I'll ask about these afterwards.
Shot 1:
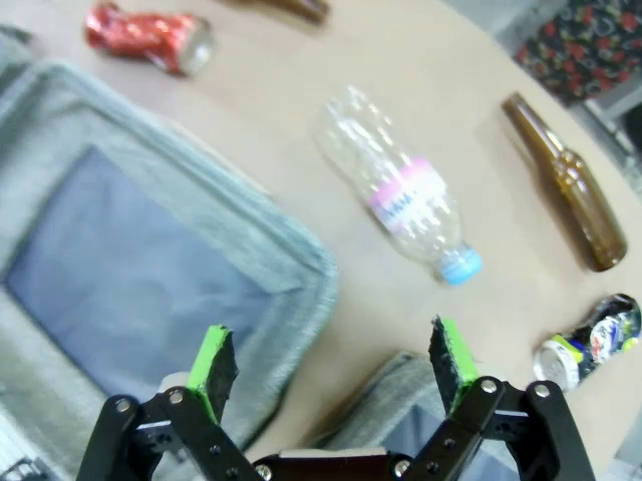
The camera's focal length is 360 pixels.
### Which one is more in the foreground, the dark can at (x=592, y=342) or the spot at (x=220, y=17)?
The dark can at (x=592, y=342)

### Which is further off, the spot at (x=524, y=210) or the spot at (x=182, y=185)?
The spot at (x=524, y=210)

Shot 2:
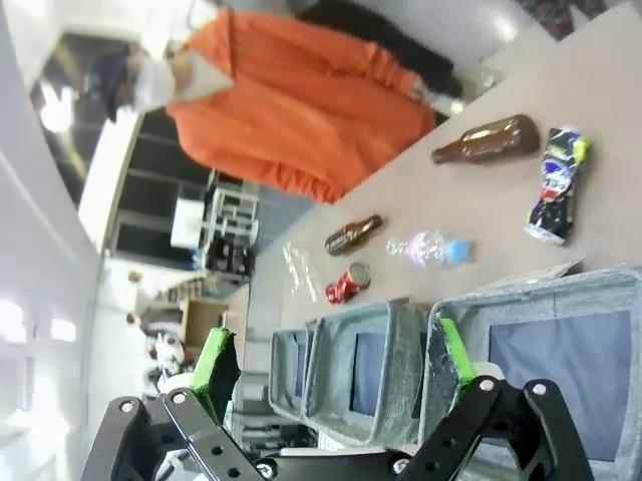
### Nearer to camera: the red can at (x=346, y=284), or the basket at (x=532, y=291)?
The basket

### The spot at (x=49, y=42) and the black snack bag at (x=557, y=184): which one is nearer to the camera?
The black snack bag at (x=557, y=184)

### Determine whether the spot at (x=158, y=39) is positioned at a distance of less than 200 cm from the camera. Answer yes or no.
No

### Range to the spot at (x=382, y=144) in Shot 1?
30.7 cm

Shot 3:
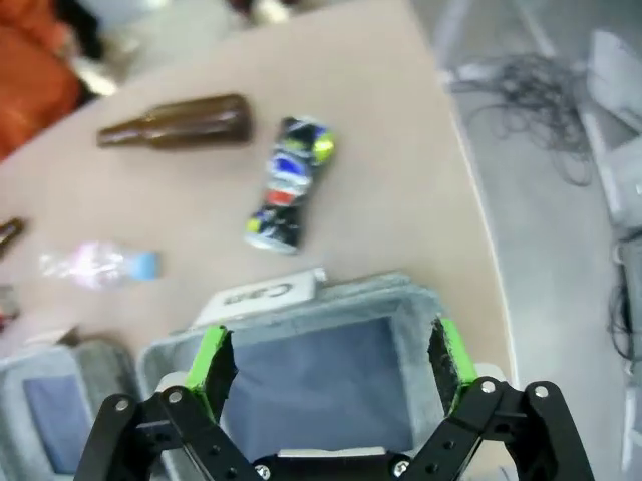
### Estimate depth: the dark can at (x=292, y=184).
34.1 cm

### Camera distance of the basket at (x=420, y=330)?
33.7 cm

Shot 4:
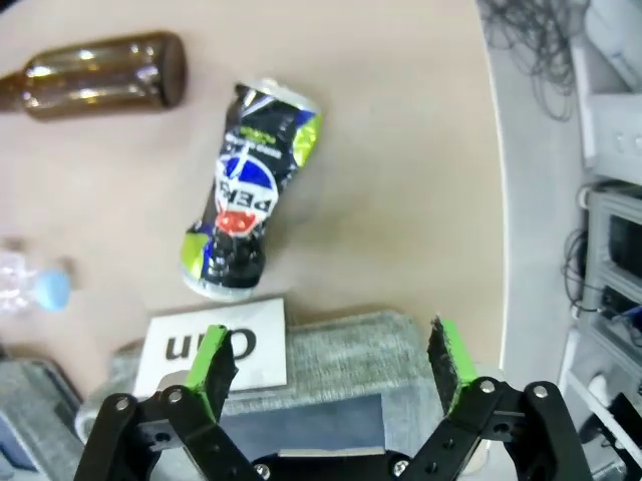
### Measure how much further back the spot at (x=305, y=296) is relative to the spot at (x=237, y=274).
5.9 cm

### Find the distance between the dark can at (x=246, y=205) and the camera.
21.3 cm

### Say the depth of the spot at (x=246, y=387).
21.7 cm

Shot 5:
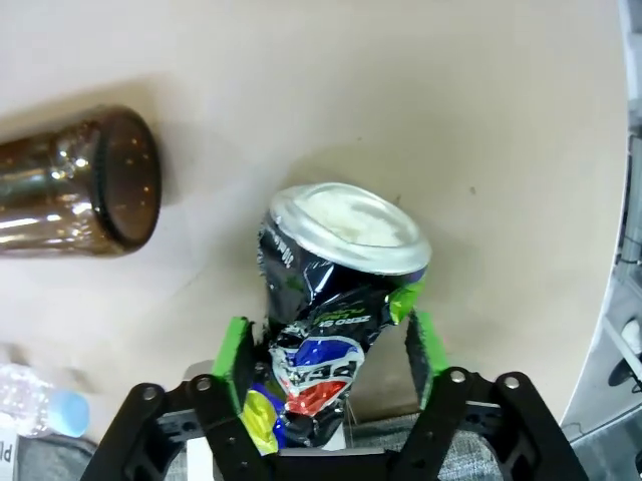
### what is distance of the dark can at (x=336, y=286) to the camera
11.0 cm

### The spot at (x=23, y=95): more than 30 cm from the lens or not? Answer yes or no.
No

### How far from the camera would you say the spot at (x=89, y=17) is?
10.3 cm

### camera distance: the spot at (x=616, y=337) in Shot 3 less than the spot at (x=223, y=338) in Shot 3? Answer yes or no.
No

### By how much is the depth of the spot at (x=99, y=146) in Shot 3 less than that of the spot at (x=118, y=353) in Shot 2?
370.3 cm

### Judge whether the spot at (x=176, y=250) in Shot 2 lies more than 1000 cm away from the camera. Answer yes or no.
No

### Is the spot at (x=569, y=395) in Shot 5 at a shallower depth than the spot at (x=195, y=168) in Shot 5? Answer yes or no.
No

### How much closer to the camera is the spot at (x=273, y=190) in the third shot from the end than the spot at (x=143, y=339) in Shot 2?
392.3 cm

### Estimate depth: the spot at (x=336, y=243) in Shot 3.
37.6 cm

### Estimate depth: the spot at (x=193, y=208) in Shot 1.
27.7 cm

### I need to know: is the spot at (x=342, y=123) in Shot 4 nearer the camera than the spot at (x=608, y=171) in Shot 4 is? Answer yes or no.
Yes

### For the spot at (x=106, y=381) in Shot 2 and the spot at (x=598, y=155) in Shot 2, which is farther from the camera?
The spot at (x=106, y=381) in Shot 2

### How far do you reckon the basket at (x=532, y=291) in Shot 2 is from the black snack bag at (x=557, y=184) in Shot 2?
12.4 cm

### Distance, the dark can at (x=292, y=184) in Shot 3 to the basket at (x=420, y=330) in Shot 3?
18.5 cm

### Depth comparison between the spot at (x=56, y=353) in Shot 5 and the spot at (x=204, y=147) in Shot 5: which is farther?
The spot at (x=56, y=353) in Shot 5

